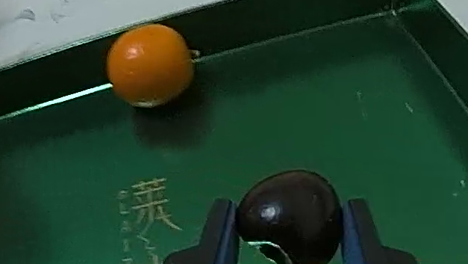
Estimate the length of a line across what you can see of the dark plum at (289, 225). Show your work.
Real size ≈ 2.5 cm
Opposite edges: (266, 256), (325, 178)
Size in pixels = √((325 − 266)² + (256 − 178)²) = 98 px
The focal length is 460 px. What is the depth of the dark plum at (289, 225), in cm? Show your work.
Depth = focal length × real size / size in pixels = 460 × 2.5 / 98 = 11.7 cm
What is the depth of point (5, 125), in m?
0.227
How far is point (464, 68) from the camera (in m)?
0.194
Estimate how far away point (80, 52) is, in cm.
22.6
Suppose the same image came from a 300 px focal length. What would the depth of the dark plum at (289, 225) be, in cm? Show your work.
Depth = focal length × real size / size in pixels = 300 × 2.5 / 98 = 7.7 cm
